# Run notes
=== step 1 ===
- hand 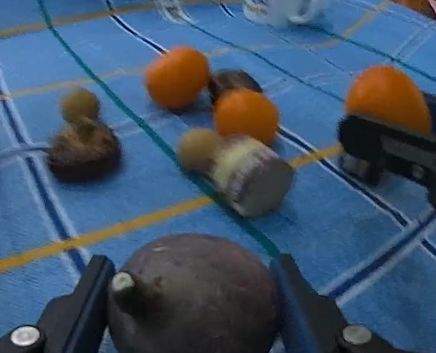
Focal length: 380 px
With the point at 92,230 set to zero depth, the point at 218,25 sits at 26.2 centimetres.
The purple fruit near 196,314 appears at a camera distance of 8.4 centimetres.
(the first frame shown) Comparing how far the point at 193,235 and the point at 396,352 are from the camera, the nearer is the point at 396,352.
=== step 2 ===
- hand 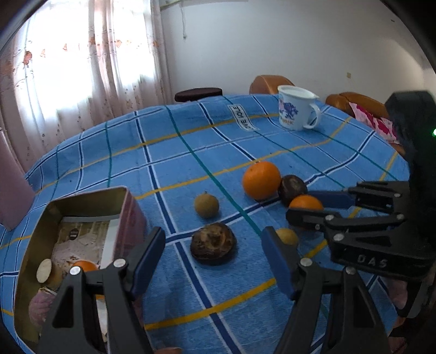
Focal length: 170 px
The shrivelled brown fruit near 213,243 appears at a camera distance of 13.3 centimetres.
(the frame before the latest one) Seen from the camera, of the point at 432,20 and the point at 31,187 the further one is the point at 432,20.
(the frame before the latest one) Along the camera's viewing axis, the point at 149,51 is 33.2 centimetres out.
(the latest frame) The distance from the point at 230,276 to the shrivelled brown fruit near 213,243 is 3.4 centimetres.
